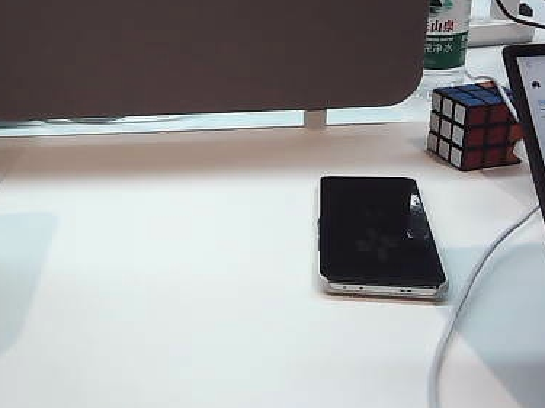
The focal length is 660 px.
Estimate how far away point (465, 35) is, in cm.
75.9
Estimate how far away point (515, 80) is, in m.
0.33
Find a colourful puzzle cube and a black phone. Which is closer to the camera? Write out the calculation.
Colourful puzzle cube: pixel (477, 124), depth ~ 54.8 cm
Black phone: pixel (378, 234), depth ~ 46.1 cm
Depths: 46.1 < 54.8
Answer: black phone
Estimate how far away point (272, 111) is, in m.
0.67
